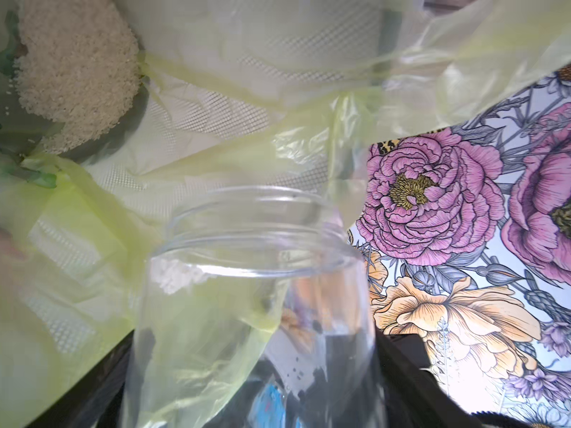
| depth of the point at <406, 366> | 79 mm |
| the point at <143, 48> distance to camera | 230 mm |
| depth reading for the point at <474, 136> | 623 mm |
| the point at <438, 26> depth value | 109 mm |
